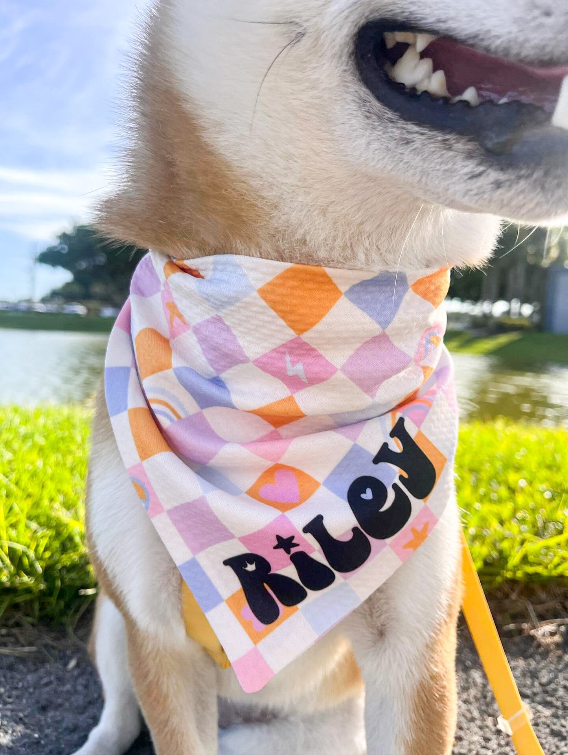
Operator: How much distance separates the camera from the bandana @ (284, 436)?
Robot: 18.4 inches
